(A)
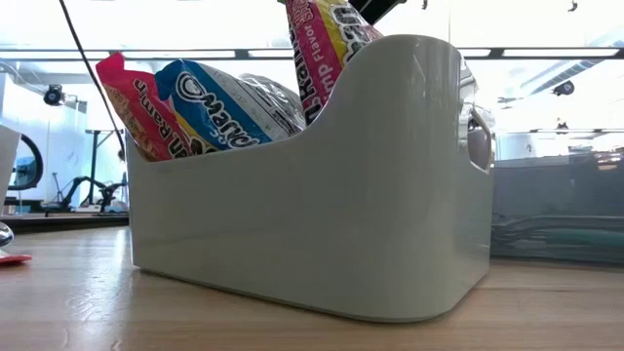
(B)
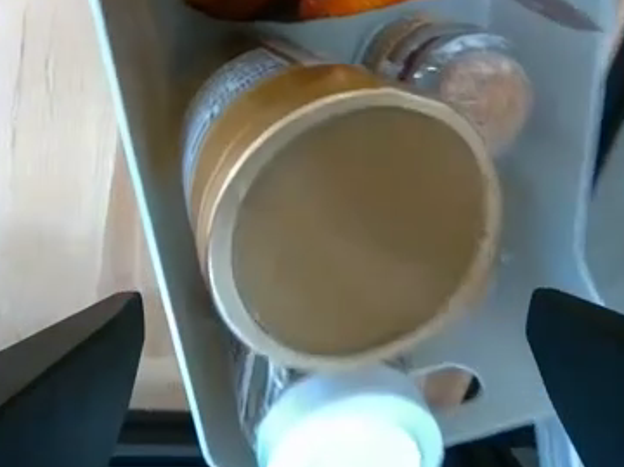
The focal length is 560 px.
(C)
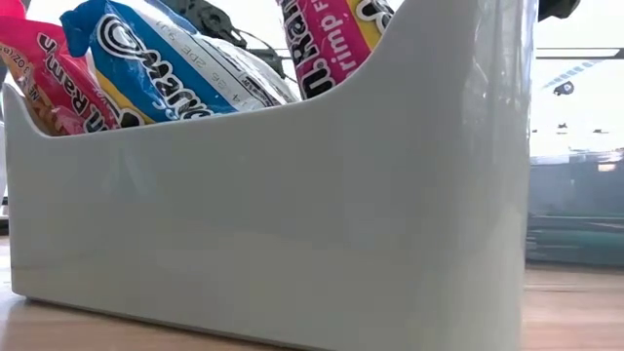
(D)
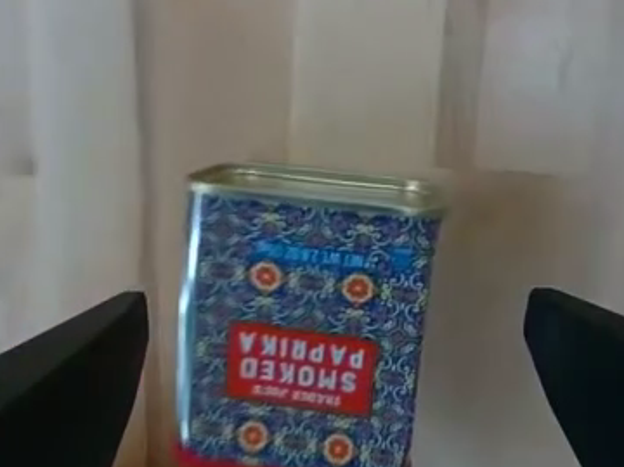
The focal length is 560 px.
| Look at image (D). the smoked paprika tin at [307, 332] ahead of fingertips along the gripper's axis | 23 mm |
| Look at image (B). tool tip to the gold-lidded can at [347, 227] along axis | 12 mm |
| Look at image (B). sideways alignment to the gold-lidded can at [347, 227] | Right: 2 mm |
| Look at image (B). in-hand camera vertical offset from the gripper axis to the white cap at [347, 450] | Down: 40 mm |
